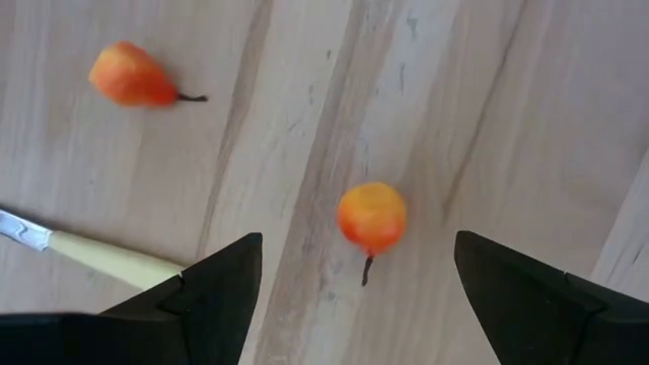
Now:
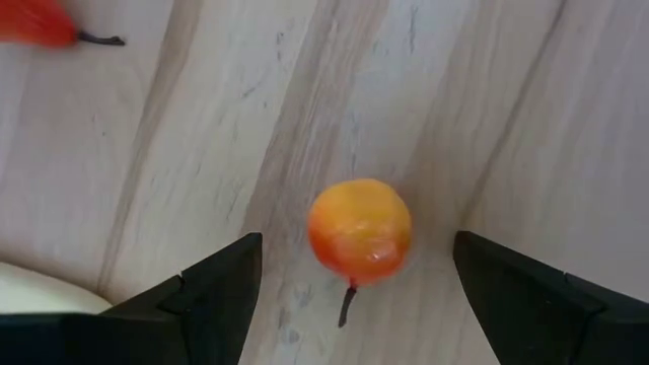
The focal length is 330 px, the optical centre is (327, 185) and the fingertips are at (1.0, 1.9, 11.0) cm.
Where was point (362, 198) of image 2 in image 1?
[374, 196]
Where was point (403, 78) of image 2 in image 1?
[397, 111]
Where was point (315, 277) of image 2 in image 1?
[345, 251]
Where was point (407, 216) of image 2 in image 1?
[404, 207]
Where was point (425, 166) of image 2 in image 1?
[416, 171]
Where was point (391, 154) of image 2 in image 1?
[392, 164]
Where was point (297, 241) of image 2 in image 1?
[330, 228]
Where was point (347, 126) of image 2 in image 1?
[360, 146]
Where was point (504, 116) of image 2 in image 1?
[471, 131]
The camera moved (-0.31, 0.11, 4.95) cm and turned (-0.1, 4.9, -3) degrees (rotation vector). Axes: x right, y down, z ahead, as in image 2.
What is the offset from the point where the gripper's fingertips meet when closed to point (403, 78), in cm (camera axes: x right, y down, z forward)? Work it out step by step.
Match in image 1: (397, 111)
Lens distortion: small
With the camera's turn undone = (397, 111) rotated by (0.1, -4.9, 3) degrees = (372, 114)
Shift in y = 114 − 78 = 36 px
Pixels from centre = 114 − 185 = -71 px
Depth = (focal length × move down − pixels from centre × move ahead) ÷ shift = (330 × 0.11 − (-71) × 4.95) ÷ 36 = (36.3 − (-351.45)) ÷ 36 = 387.75 ÷ 36 = 10.8 cm
Right of the camera = (x − centre x) × depth ÷ focal length = (403 − 327) × 10.8 ÷ 330 = 2.5 cm
Down from the camera = (y − centre y) × depth ÷ focal length = (78 − 185) × 10.8 ÷ 330 = -3.5 cm
Offset = (right, down, depth) − fingertips = (2.5, -3.5, 10.8) − (1.0, 1.9, 11.0) = (1.5, -5.4, -0.2) cm
If I closed now, would that point be between the fingertips? no
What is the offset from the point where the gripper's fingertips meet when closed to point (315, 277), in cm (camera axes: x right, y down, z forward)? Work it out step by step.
Match in image 1: (345, 251)
Lens distortion: small
With the camera's turn undone = (345, 251) rotated by (0.1, -4.9, 3) degrees = (313, 250)
Shift in y = 250 − 277 = -27 px
Pixels from centre = 250 − 185 = 65 px
Depth = (focal length × move down − pixels from centre × move ahead) ÷ shift = (330 × 0.11 − 65 × 4.95) ÷ (-27) = (36.3 − 321.75) ÷ (-27) = -285.45 ÷ (-27) = 10.6 cm
Right of the camera = (x − centre x) × depth ÷ focal length = (315 − 327) × 10.6 ÷ 330 = -0.4 cm
Down from the camera = (y − centre y) × depth ÷ focal length = (277 − 185) × 10.6 ÷ 330 = 3.0 cm
Offset = (right, down, depth) − fingertips = (-0.4, 3.0, 10.6) − (1.0, 1.9, 11.0) = (-1.4, 1.1, -0.4) cm
If I closed now, would that point be between the fingertips? yes
